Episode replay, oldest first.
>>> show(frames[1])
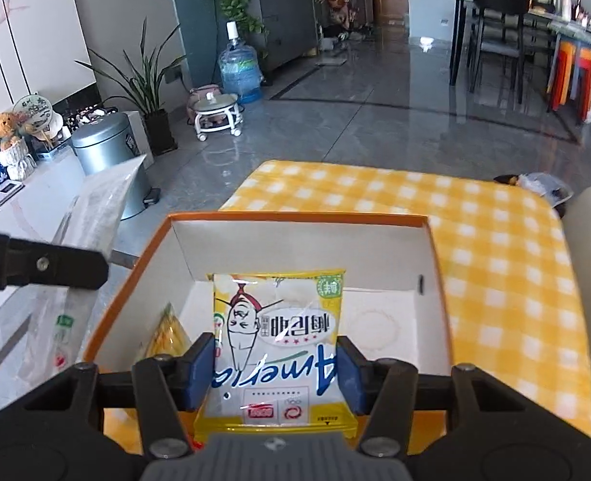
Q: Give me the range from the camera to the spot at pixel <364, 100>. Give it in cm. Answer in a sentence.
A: The camera is 218.7 cm from the spot at pixel <364, 100>.
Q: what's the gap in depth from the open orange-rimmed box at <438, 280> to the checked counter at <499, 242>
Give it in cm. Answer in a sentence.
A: That's about 18.5 cm.
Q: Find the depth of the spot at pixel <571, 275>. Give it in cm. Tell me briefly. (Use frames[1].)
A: Looks like 41.2 cm.
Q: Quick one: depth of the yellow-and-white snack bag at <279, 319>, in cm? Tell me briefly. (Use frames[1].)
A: About 13.6 cm.
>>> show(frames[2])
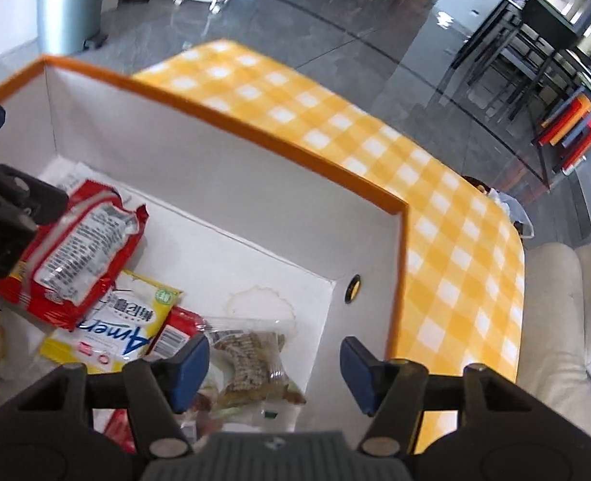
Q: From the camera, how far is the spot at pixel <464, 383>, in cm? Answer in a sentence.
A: I'd estimate 8.0 cm.
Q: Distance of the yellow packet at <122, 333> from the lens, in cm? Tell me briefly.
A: Close to 19.6 cm.
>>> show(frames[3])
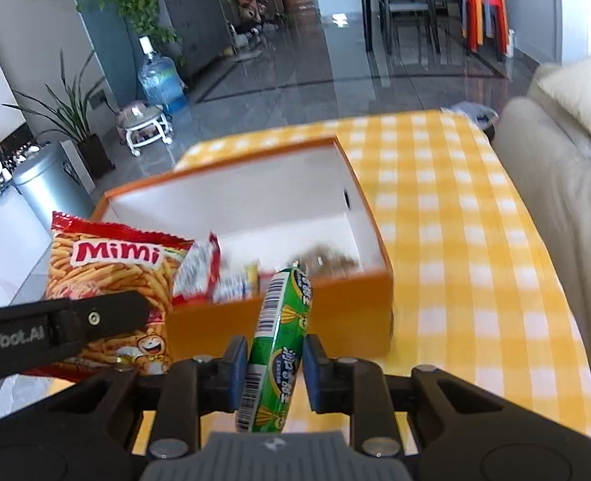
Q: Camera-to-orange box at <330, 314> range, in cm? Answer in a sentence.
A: The orange box at <330, 314> sits about 25.1 cm away.
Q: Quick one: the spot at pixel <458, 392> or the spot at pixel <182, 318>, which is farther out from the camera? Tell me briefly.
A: Farther: the spot at pixel <182, 318>
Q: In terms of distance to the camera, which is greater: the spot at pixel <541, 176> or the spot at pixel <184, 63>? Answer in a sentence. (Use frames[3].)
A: The spot at pixel <184, 63> is more distant.
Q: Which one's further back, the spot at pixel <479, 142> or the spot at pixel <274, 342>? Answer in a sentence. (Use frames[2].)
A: My answer is the spot at pixel <479, 142>.
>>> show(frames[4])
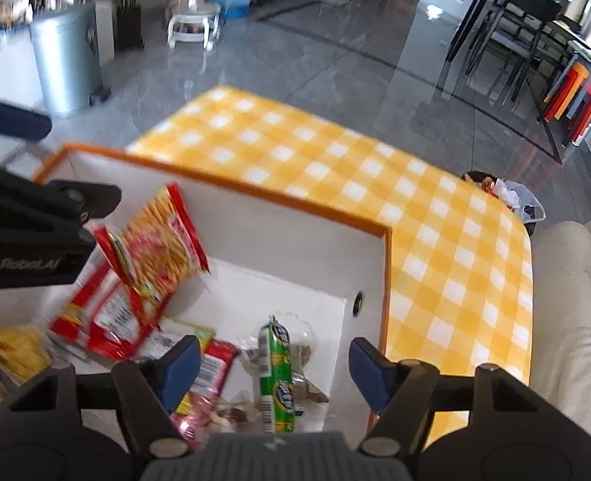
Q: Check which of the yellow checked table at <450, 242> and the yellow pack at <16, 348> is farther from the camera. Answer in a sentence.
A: It's the yellow checked table.
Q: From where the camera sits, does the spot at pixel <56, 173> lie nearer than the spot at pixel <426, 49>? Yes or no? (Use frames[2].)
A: Yes
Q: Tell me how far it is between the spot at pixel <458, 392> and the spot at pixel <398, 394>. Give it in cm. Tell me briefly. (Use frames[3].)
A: Roughly 1.6 cm.
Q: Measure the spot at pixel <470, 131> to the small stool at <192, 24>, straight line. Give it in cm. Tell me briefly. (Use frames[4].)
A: approx 146.5 cm
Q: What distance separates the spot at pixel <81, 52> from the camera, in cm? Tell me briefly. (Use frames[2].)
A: Roughly 98.3 cm from the viewpoint.
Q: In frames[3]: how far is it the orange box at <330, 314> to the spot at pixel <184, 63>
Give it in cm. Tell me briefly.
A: About 268.8 cm.
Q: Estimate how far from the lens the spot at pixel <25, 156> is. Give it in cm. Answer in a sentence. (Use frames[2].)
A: The spot at pixel <25, 156> sits about 23.0 cm away.
